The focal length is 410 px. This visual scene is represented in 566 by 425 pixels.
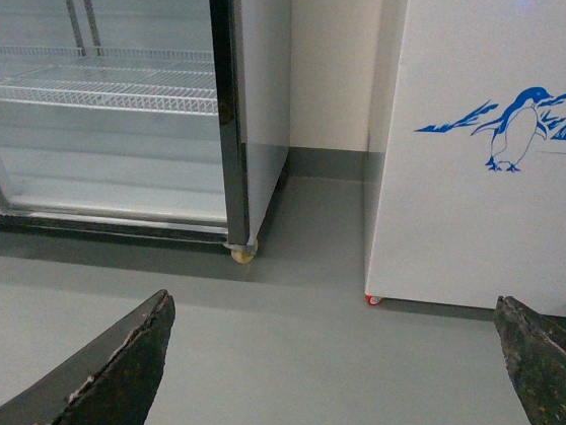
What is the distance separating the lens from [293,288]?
844mm

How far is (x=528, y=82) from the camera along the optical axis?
508 mm

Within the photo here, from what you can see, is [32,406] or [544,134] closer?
[32,406]

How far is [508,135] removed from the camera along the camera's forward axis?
0.55 metres

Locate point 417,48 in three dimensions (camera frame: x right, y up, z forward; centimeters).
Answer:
(17.4, 21.2, 51.9)

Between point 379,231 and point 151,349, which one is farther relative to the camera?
point 379,231

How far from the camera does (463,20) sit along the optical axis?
0.49m

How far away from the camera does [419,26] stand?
50.8cm

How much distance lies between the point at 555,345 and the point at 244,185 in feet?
2.10

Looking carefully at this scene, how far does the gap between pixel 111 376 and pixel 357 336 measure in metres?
0.71

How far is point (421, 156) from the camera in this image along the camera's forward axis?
590mm

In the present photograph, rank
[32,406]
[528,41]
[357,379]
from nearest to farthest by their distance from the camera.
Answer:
1. [32,406]
2. [528,41]
3. [357,379]

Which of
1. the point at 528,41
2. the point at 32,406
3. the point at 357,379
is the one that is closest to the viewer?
the point at 32,406

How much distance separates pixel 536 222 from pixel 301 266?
475 millimetres

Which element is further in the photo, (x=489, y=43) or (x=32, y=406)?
(x=489, y=43)

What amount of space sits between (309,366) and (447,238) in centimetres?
31.2

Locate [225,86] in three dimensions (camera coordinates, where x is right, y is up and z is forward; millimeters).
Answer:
(-84, 186, 606)

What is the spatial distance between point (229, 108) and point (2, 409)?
1.952 ft

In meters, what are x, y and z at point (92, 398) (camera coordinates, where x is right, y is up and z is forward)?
(-0.032, -0.031, 0.068)

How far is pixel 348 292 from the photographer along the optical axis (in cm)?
82.9

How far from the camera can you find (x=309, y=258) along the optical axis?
93.2cm

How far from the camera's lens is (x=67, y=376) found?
70 mm

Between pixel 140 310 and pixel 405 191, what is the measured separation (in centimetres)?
58.1
